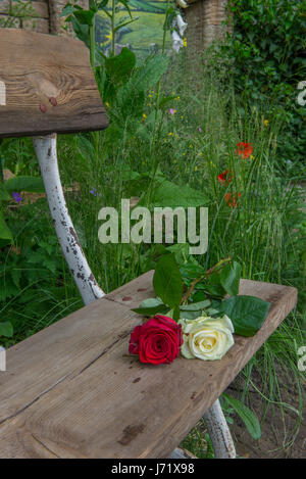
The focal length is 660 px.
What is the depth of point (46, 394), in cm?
89.4
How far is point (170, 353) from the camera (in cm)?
94.0
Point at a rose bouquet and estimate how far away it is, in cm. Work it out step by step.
Pixel: (194, 312)
Opposite edges: (131, 335), (259, 298)
Apparent span = √((259 − 131)² + (335 − 298)²) = 133 px
Physical span ≈ 20.6 cm
Depth = focal length × physical span ÷ apparent span = 660 × 20.6 ÷ 133 = 102.2 cm
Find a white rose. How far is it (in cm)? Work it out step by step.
Pixel: (206, 337)
Opposite edges: (183, 343), (233, 332)
Apparent span = √((233 − 183)² + (343 − 332)²) = 51 px
Physical span ≈ 7.4 cm
Depth = focal length × physical span ÷ apparent span = 660 × 7.4 ÷ 51 = 95.8 cm
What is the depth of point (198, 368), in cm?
93.6
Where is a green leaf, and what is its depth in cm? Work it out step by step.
Pixel: (176, 196)
Opposite edges: (152, 195), (207, 199)
Apparent span = √((207 − 152)² + (199 − 195)²) = 55 px
Physical span ≈ 13.5 cm
Depth = focal length × physical span ÷ apparent span = 660 × 13.5 ÷ 55 = 162.0 cm
